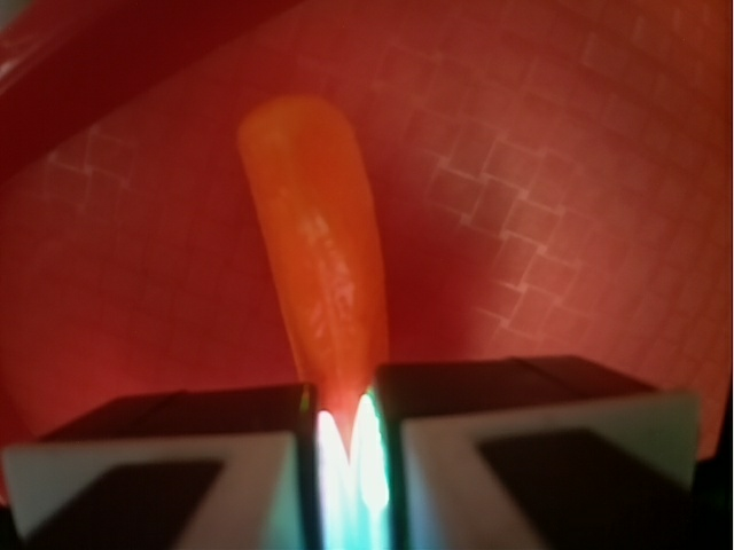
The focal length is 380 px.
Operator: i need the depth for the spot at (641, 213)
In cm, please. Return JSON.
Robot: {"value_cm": 8.5}
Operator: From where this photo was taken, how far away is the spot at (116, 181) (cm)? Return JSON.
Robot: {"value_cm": 8.3}
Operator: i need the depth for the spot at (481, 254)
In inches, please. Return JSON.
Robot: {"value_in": 3.4}
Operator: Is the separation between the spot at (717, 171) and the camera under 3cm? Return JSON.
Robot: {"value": false}
